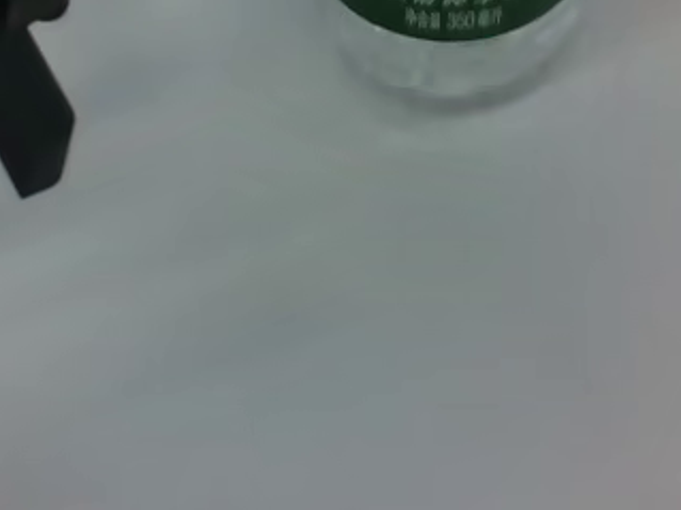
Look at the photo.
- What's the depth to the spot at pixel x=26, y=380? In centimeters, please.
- It's about 26.5 cm away.
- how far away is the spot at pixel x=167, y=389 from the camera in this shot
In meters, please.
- I'd estimate 0.263 m.
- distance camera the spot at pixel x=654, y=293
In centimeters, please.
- Close to 27.2 cm.
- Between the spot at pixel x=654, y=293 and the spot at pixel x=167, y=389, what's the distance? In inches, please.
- 4.0 in or so.
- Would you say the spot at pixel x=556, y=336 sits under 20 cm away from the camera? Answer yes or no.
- no
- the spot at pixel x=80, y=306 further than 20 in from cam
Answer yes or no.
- no
